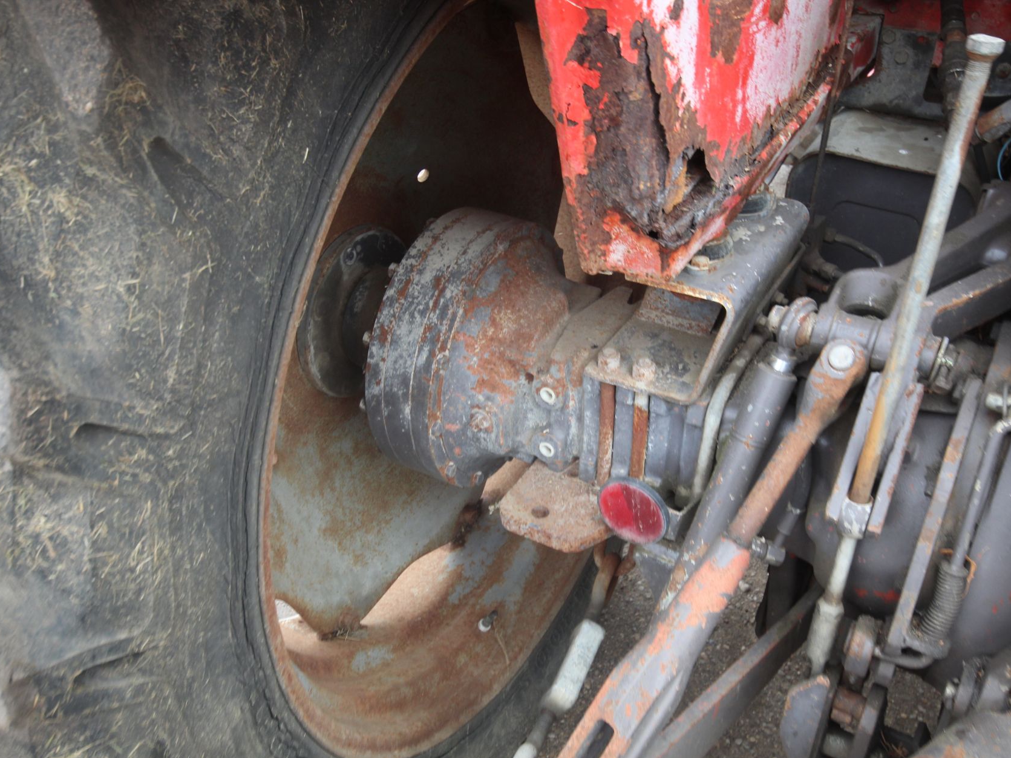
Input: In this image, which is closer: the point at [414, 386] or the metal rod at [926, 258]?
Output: metal rod at [926, 258]
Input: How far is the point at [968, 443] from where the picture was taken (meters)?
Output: 1.21
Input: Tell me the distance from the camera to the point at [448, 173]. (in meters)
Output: 1.57
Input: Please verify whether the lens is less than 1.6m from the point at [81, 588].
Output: yes
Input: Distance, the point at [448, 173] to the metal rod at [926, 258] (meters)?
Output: 0.72
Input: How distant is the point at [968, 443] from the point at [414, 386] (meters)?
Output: 0.62
